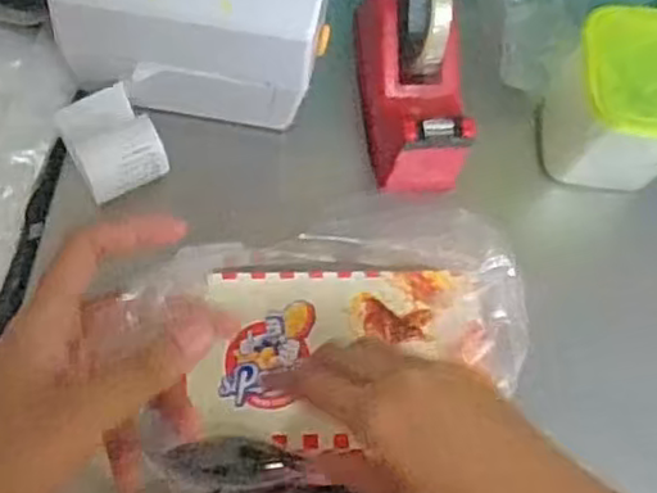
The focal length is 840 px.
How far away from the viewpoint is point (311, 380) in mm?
400

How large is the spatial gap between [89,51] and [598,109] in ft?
1.094

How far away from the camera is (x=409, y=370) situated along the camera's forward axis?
384 mm

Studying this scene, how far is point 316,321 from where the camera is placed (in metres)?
0.488

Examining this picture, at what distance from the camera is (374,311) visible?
491 millimetres

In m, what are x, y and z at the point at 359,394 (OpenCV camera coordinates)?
(0.013, 0.065, 0.377)

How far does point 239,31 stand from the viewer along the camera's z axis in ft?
1.666

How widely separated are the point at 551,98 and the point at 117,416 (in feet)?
1.530

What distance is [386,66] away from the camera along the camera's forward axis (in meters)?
0.614

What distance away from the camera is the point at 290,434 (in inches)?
18.14

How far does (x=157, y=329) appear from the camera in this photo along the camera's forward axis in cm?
31.0

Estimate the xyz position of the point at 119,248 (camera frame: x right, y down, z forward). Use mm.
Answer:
(-83, 1, 329)

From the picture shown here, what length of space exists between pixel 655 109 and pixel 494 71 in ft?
0.437

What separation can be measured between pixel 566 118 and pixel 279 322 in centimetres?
30.5

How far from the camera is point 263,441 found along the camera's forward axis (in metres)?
0.457

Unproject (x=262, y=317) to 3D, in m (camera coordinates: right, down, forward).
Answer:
(-0.039, 0.040, 0.483)

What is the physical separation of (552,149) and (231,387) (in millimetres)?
336
